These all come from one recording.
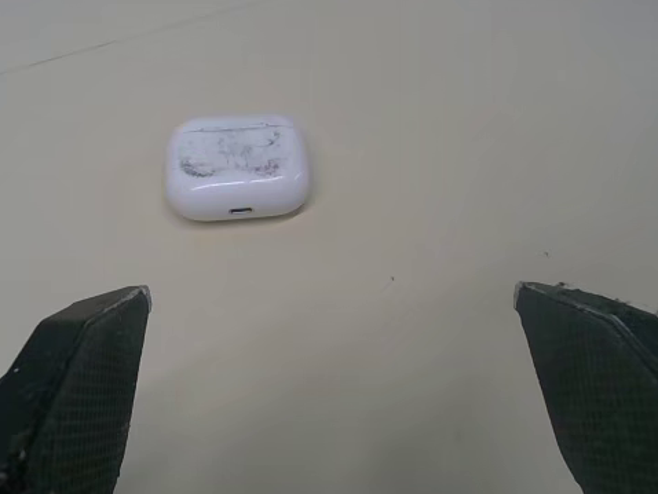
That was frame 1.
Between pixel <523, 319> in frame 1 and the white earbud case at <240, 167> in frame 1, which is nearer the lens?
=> pixel <523, 319> in frame 1
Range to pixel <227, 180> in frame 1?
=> 7.2 in
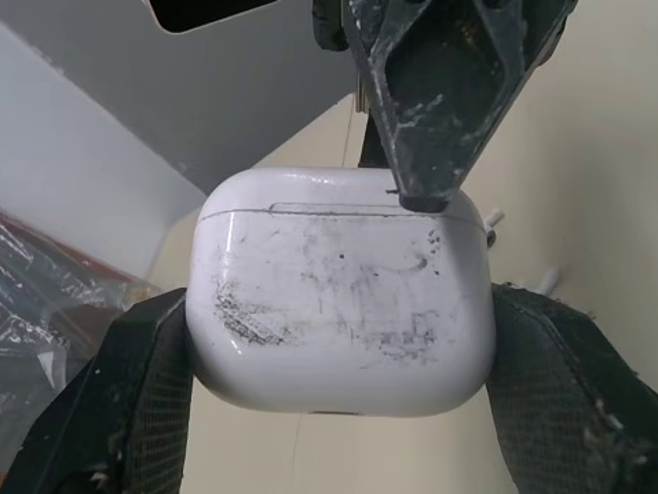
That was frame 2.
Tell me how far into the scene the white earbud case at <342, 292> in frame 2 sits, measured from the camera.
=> 3.3 in
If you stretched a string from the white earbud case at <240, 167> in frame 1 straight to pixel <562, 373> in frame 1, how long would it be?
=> 5.1 in
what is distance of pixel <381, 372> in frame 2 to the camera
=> 3.2 in
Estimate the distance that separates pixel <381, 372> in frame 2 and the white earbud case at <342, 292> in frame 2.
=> 0.5 in
